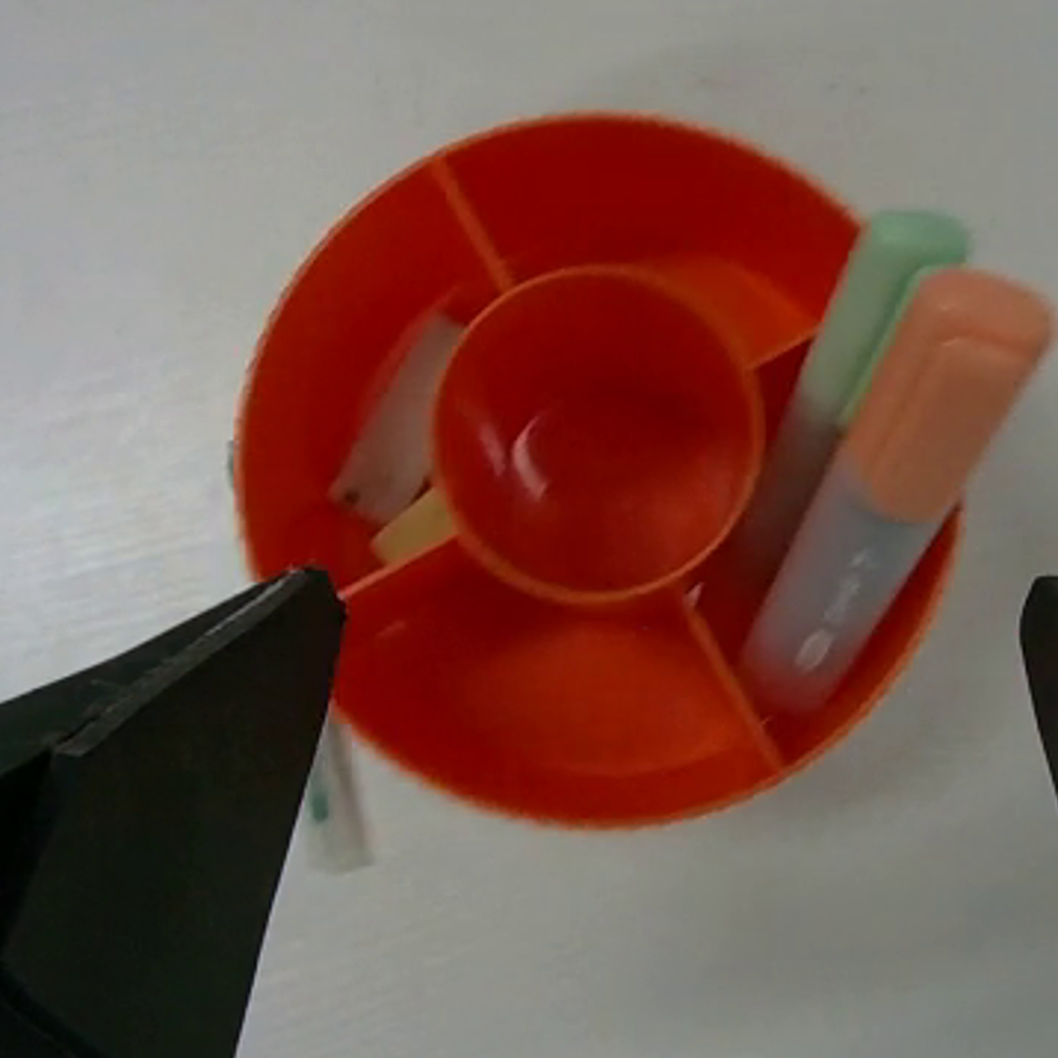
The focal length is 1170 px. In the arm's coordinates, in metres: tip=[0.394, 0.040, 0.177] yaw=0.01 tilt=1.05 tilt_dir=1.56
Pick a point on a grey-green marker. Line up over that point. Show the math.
Grey-green marker: pixel (855, 320)
Going straight down, the gripper lands at: (661, 632)
Gap right in the image ~ 0.034 m
Gap up in the image ~ 0.052 m
Image right, in the arm's axes = (cos(yaw), sin(yaw)) = (cos(0.01), sin(0.01)) = (1.000, 0.010)
Image up, in the arm's axes = (-sin(yaw), cos(yaw)) = (-0.010, 1.000)
Move = gap right * image right + gap up * image up = 0.034 * (1.000, 0.010) + 0.052 * (-0.010, 1.000) = (0.033, 0.052) m
New position = tip + move = (0.394, 0.040) + (0.033, 0.052) = (0.427, 0.092) m
Length of the move = sqrt(0.033**2 + 0.052**2) = 0.062 m
Lined up to begin with (within 0.02 m)? 0.062 >= 0.02, so no
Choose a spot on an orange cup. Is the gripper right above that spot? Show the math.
Orange cup: pixel (568, 447)
Going straight down, the gripper lands at: (661, 632)
Gap right in the image ~ -0.024 m
Gap up in the image ~ 0.045 m
Image right, in the arm's axes = (cos(yaw), sin(yaw)) = (cos(0.01), sin(0.01)) = (1.000, 0.010)
Image up, in the arm's axes = (-sin(yaw), cos(yaw)) = (-0.010, 1.000)
Move = gap right * image right + gap up * image up = -0.024 * (1.000, 0.010) + 0.045 * (-0.010, 1.000) = (-0.024, 0.045) m
New position = tip + move = (0.394, 0.040) + (-0.024, 0.045) = (0.370, 0.085) m
Length of the move = sqrt((-0.024)**2 + 0.045**2) = 0.051 m
Lined up (within 0.02 m)? 0.051 >= 0.02, so no
